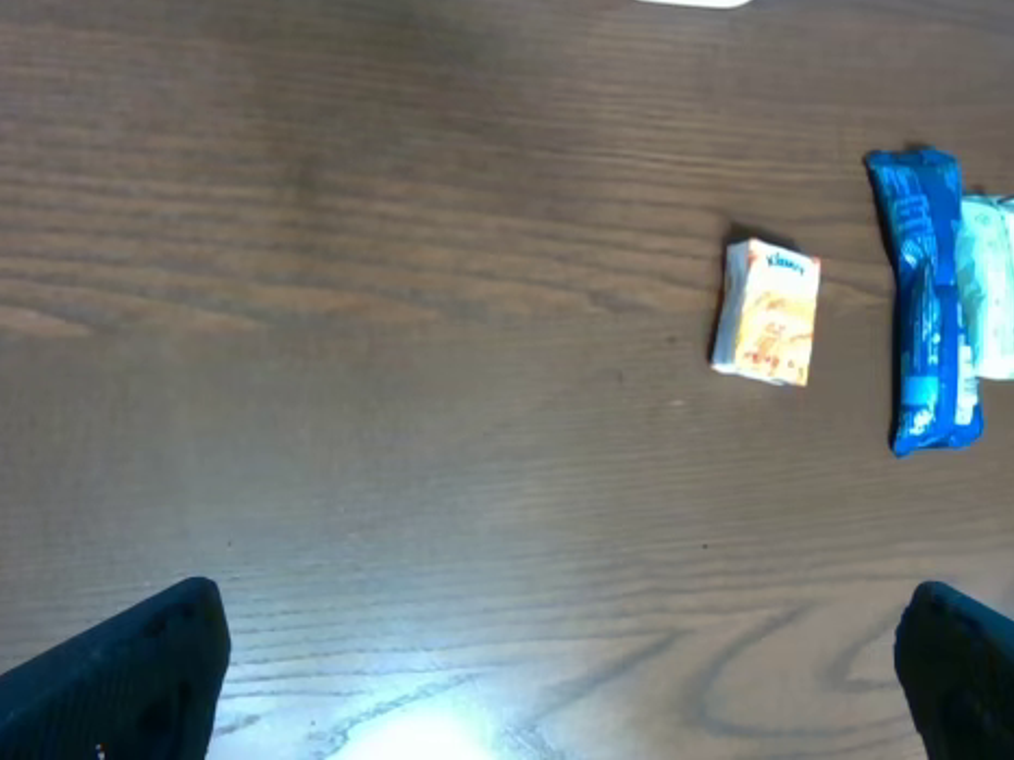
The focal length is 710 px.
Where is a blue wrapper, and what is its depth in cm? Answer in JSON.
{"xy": [917, 184], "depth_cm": 44.3}
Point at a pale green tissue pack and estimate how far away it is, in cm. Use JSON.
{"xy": [999, 247], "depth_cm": 45.7}
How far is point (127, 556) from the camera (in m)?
0.309
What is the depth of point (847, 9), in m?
0.467
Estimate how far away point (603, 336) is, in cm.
39.1
